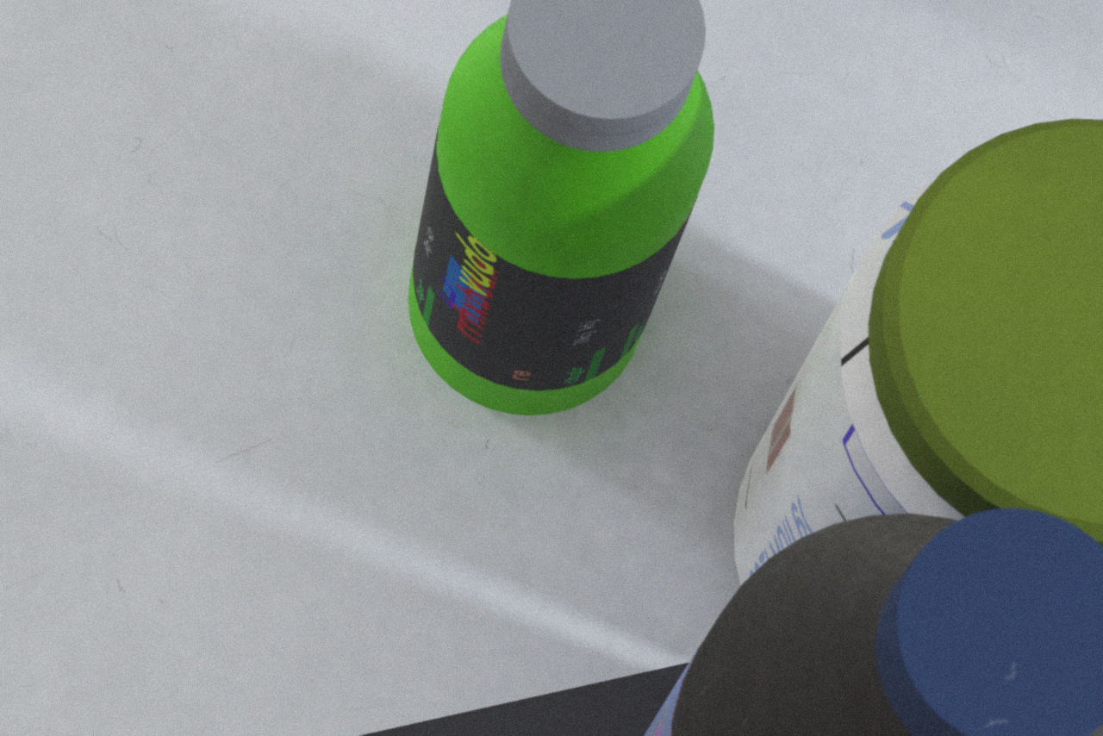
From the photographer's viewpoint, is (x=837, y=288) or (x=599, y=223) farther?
(x=837, y=288)

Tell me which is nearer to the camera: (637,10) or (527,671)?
(637,10)

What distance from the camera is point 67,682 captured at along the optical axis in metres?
0.587

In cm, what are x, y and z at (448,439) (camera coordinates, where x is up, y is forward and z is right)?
(-1.3, 60.8, -1.9)

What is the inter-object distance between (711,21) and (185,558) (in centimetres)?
14.6

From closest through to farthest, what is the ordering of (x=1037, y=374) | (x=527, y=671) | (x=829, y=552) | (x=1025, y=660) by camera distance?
(x=1025, y=660)
(x=829, y=552)
(x=1037, y=374)
(x=527, y=671)

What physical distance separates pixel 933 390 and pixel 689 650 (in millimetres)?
131

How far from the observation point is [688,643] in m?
0.601

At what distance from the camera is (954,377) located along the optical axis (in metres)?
0.483

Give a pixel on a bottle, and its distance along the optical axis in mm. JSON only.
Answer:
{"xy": [558, 196], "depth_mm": 520}

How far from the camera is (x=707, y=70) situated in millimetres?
637

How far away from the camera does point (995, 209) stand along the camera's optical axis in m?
0.492

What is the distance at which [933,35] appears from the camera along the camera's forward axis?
2.114 ft

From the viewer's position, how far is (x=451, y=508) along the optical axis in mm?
604

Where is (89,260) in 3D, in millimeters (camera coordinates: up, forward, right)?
(20, 612, -85)

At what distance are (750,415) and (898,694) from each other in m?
0.213

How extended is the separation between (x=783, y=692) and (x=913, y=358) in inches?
2.68

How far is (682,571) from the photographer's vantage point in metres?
0.605
